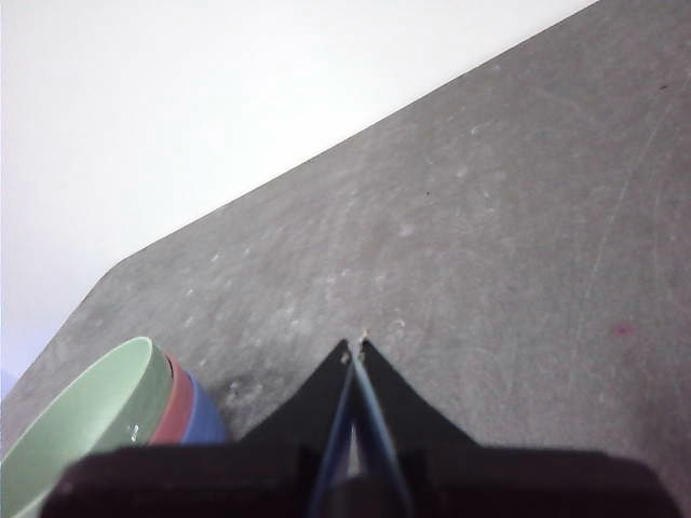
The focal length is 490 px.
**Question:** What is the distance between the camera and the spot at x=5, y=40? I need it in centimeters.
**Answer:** About 79 centimeters.

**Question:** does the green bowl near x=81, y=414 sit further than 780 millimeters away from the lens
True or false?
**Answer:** false

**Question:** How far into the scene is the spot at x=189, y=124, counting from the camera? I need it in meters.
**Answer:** I'd estimate 0.85 meters.

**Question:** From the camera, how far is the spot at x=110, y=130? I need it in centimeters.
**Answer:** Roughly 88 centimeters.

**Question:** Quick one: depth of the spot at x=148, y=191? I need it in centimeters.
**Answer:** 95 centimeters or so.

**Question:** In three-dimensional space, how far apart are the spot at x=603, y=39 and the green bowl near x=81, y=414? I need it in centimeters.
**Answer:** They're about 64 centimeters apart.

